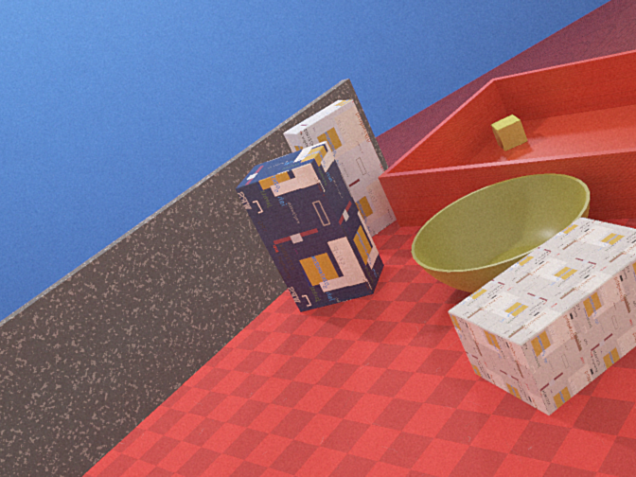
(1) Where along the depth axis is the surface at (450,472), counting from the camera?
Solution: ~56.1 cm
(2) Where along the depth axis is the box at (569,310), counting from the camera?
Solution: ~55.6 cm
(3) Where along the depth axis is the bowl at (497,227), counting from the camera?
Solution: ~82.9 cm
(4) Where along the depth axis is the surface at (188,245), counting from the camera?
Solution: ~121.9 cm
(5) Where along the depth axis is the cube at (509,132), counting from the camera?
Solution: ~105.3 cm
(6) Where along the depth axis is the surface at (382,243), counting from the camera?
Solution: ~97.8 cm
(7) Work out which of the surface at (375,232) and the surface at (256,304) is closer to the camera.
Solution: the surface at (375,232)
